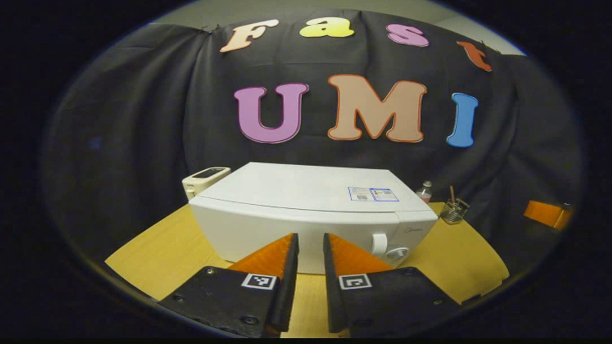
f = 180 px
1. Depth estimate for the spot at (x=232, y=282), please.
~2.6 inches.
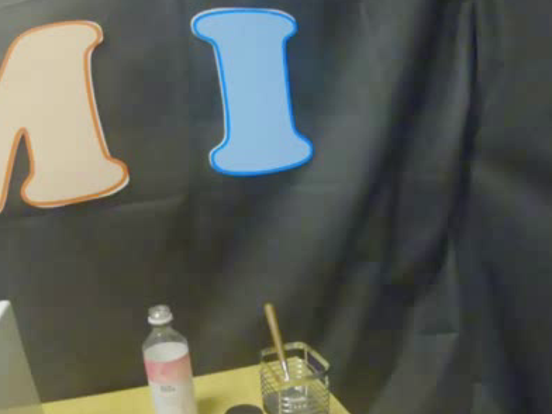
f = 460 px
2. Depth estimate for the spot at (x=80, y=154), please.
~22.1 inches.
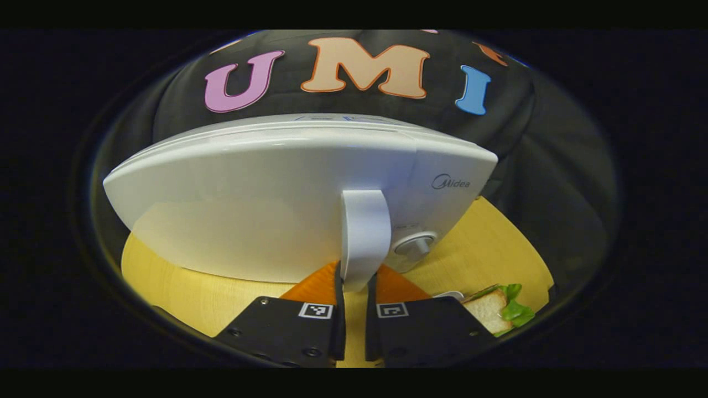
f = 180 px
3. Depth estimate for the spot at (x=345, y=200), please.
~3.4 inches.
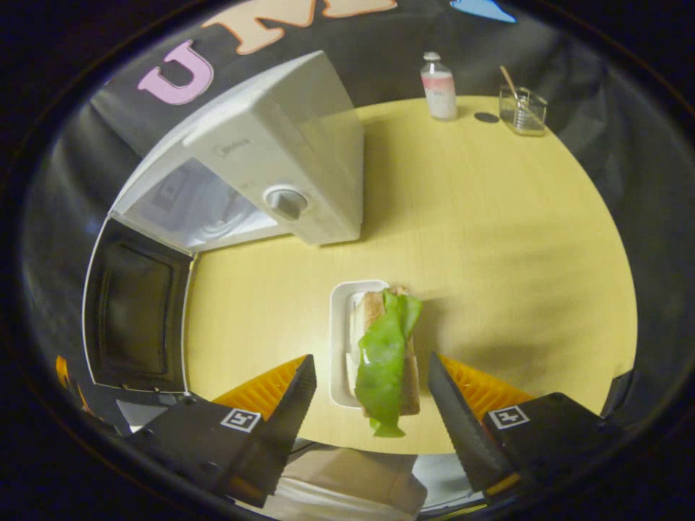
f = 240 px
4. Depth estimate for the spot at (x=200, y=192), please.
~17.6 inches.
